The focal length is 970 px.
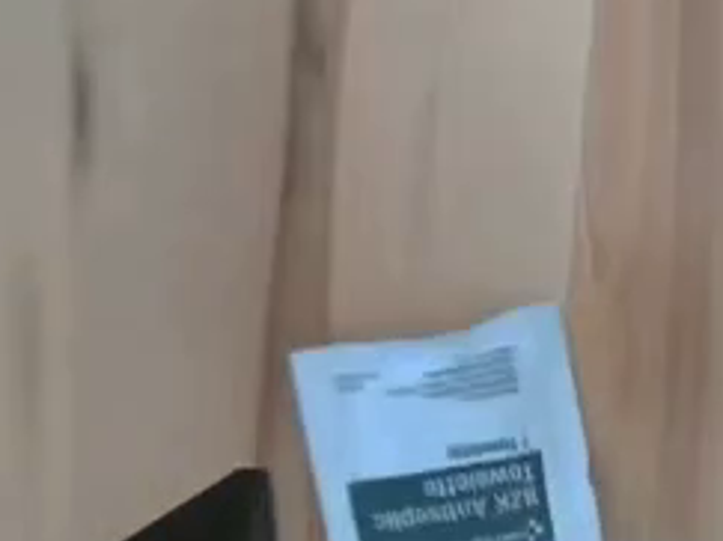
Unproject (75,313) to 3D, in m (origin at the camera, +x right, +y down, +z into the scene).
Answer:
(-0.053, 0.008, 0.184)

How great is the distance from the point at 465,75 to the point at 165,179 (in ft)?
0.19

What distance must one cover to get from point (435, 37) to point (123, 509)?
106 millimetres

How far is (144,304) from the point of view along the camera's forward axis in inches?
7.20

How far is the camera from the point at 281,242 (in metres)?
0.18

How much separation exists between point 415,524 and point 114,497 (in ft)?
0.19

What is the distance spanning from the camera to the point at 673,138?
0.17 m

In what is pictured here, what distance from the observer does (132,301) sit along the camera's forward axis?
0.600 ft

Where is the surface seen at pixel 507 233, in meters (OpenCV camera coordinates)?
(0.027, -0.007, 0.175)

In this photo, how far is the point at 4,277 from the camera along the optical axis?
18.5 centimetres

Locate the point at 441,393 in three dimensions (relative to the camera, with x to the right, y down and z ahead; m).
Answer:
(0.015, 0.023, 0.176)

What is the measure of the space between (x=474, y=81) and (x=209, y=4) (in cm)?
4.9

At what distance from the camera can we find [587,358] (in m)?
0.17

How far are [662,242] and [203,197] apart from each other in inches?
3.30

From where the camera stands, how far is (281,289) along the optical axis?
180mm

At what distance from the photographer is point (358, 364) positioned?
17.7 centimetres

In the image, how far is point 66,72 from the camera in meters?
0.18

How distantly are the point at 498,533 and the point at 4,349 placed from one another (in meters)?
0.10
